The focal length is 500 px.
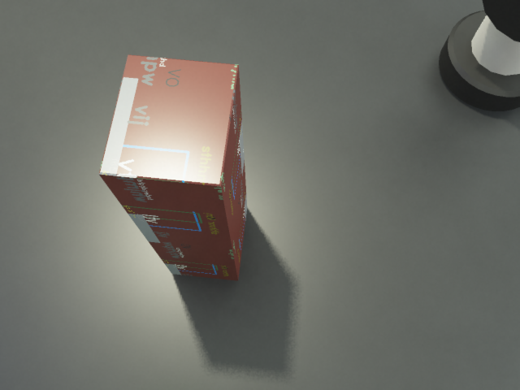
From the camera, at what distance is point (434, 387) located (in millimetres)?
418

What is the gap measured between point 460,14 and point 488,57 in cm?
10.7

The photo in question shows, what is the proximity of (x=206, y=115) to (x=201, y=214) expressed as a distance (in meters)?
0.059

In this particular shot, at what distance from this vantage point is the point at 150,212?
29.2 cm

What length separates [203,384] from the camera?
0.418 metres

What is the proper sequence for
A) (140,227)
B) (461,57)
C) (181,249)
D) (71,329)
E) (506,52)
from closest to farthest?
1. (140,227)
2. (181,249)
3. (71,329)
4. (506,52)
5. (461,57)

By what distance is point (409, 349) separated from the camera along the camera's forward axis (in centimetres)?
42.9

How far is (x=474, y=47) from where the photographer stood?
0.494 metres

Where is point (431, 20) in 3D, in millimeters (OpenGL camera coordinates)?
(191, 194, -558)

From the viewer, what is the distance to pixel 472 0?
56.9 centimetres

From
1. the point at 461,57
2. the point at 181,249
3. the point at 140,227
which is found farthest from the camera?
the point at 461,57

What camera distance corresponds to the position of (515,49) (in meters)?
0.457

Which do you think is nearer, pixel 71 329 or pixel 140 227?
pixel 140 227

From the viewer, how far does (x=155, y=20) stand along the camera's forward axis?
557mm

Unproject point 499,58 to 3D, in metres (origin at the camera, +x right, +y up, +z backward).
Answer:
(0.227, 0.129, -0.474)

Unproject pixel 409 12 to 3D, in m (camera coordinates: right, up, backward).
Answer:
(0.168, 0.205, -0.562)

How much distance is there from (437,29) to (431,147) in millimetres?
148

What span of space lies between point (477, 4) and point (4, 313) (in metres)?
0.583

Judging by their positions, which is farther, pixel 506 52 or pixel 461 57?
pixel 461 57

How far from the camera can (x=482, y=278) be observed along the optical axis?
1.483ft

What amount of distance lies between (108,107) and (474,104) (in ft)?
1.230

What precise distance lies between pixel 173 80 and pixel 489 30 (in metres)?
0.341
